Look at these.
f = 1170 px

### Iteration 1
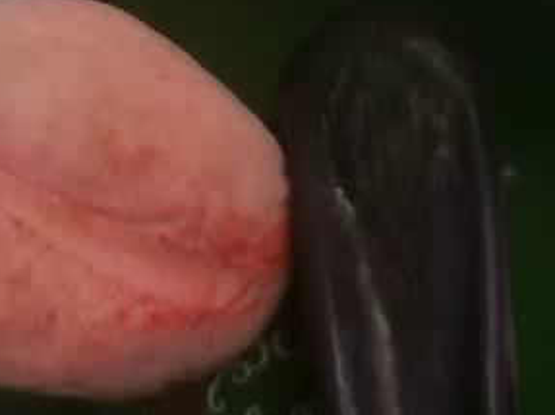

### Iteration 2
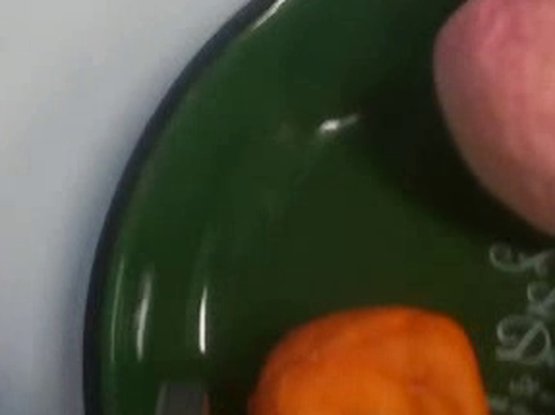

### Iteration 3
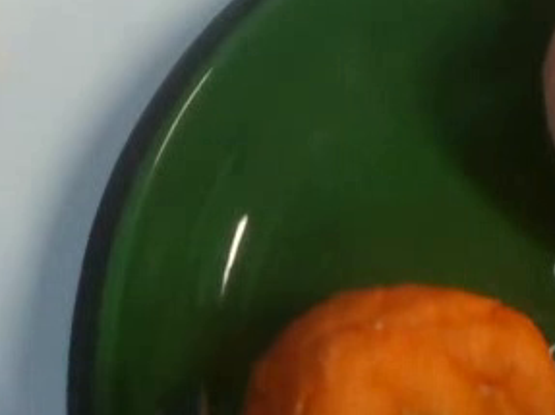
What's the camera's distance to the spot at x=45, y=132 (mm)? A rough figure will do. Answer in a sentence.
The distance between the camera and the spot at x=45, y=132 comes out to 252 mm.

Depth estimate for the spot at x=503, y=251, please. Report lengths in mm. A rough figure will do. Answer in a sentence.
The z-distance from the camera to the spot at x=503, y=251 is 260 mm.

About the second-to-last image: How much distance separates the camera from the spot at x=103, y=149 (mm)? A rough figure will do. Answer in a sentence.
Measured from the camera, the spot at x=103, y=149 is 310 mm away.

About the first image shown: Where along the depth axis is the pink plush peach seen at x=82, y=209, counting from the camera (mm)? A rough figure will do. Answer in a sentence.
The depth of the pink plush peach seen at x=82, y=209 is 186 mm.

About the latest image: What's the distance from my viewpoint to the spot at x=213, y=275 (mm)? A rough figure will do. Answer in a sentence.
The spot at x=213, y=275 lies at roughly 240 mm from the camera.

